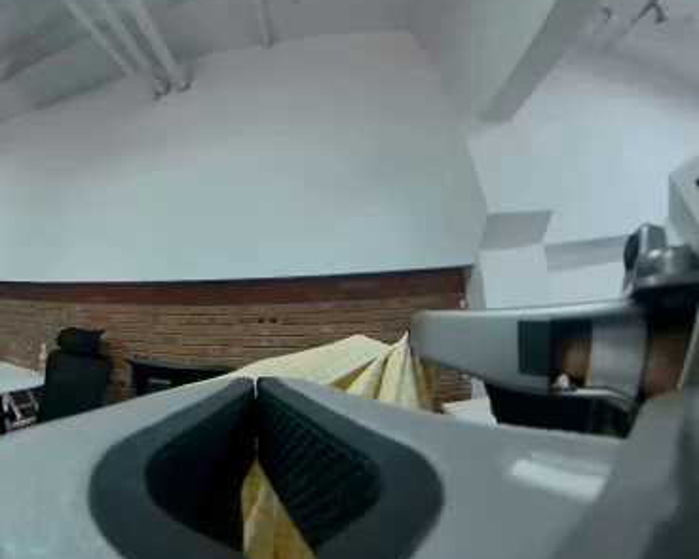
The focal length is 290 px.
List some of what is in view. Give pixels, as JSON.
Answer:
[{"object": "cloth", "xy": [282, 556]}]

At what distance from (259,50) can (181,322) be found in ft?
6.284

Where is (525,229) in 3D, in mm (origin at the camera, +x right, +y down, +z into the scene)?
(919, -233, 1460)

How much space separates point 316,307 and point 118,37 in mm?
1965

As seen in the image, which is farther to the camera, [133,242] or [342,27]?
[342,27]

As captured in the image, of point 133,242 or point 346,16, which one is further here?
point 346,16

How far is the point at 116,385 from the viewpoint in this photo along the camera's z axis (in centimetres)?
136.6

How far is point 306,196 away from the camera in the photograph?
4.885 ft

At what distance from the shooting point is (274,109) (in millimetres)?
1518

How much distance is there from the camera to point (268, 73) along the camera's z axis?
154.2cm

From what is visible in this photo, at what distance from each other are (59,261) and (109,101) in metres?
1.289

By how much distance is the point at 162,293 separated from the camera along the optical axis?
4.769 feet

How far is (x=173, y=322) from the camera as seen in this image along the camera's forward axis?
145.0 cm

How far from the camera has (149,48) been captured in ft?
3.979

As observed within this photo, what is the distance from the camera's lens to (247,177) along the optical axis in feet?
4.784

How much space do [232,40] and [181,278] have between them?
1.698 metres

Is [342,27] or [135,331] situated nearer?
[135,331]

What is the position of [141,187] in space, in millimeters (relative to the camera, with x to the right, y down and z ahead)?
(-1242, -553, 1372)
